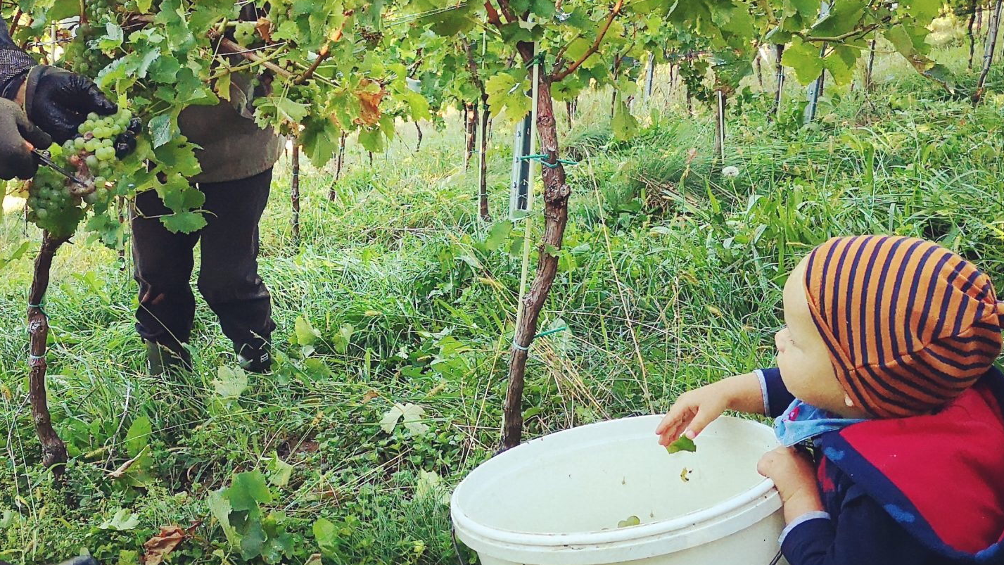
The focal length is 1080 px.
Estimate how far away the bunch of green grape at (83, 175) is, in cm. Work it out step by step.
Edges: (121, 110), (49, 237)
True size ~ 31.5 cm
Apparent size = sqrt((121 - 49)**2 + (237 - 110)**2) = 146 px
Distance = focal length * true size / apparent size = 1080 * 31.5 / 146 = 233.0 cm
